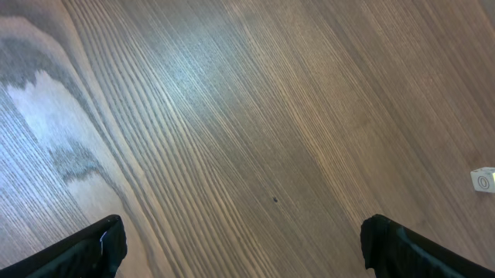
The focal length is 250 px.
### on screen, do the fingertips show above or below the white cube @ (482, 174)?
Below.

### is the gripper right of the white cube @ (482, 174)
No.

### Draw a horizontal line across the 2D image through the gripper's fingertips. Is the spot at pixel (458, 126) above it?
Yes.

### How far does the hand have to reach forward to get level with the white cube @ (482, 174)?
235 millimeters.

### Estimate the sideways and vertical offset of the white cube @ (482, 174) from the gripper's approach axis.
Right 344 millimeters, down 135 millimeters.

